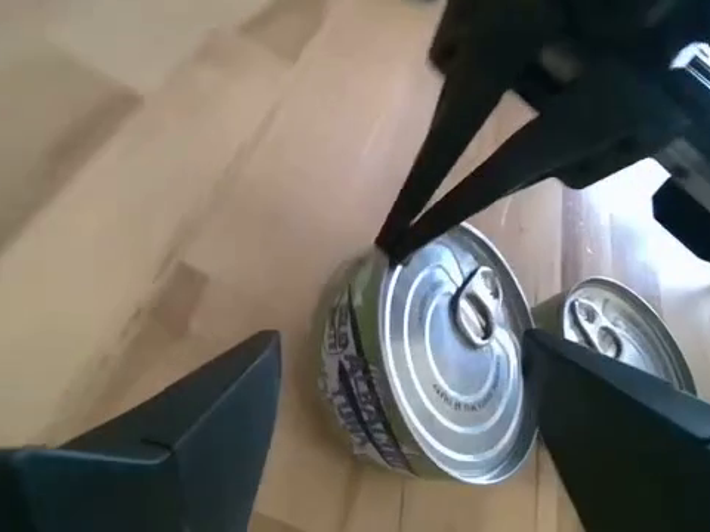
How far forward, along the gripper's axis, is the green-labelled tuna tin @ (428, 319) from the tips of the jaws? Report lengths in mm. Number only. 42
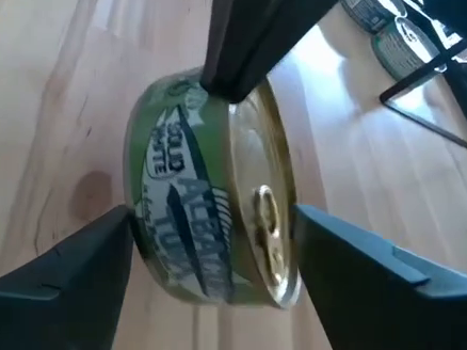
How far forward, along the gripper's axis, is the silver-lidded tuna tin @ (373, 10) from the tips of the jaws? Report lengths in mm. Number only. 367
